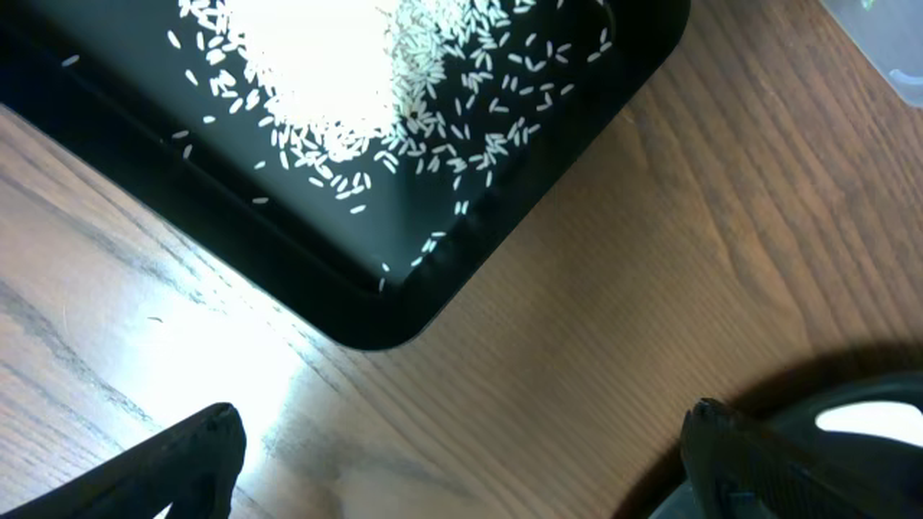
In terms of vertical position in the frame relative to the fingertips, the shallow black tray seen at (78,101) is further up.
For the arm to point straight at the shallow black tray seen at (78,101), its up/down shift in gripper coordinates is 5 centimetres up.
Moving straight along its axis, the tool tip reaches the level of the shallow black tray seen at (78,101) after 11 centimetres.
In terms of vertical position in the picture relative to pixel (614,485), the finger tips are further up.
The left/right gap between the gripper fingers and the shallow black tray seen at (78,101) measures 14 centimetres left.
